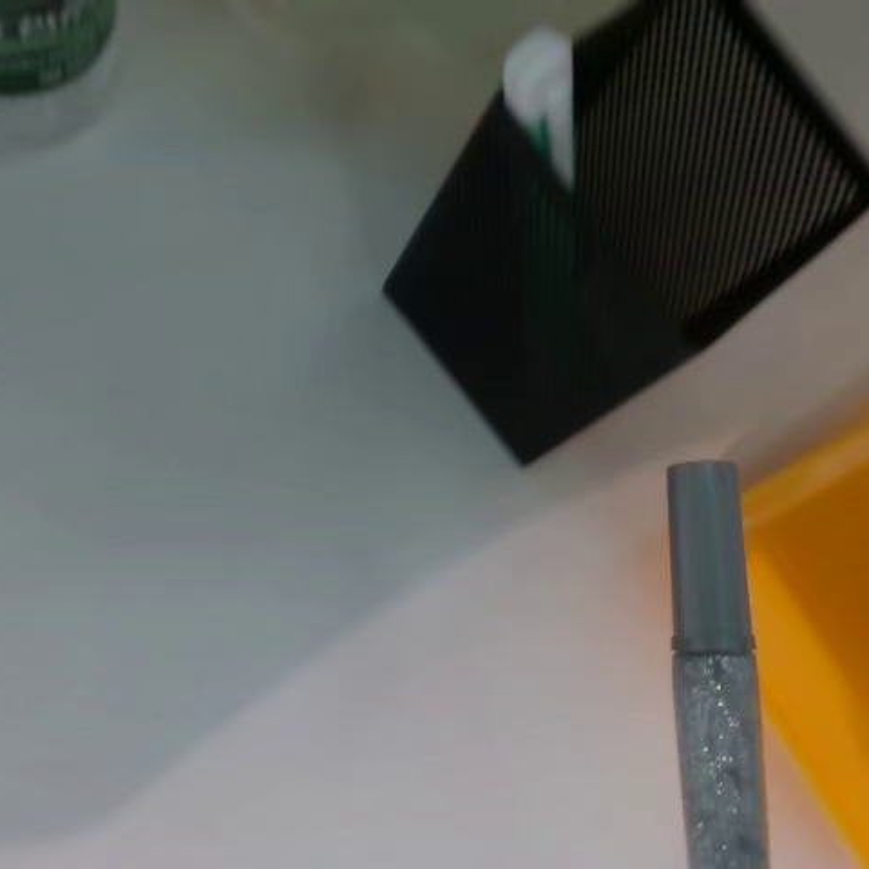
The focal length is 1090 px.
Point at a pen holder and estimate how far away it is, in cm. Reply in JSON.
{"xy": [636, 236], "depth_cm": 33.8}
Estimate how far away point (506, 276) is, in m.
0.28
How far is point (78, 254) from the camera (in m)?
0.31
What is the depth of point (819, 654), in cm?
28.3
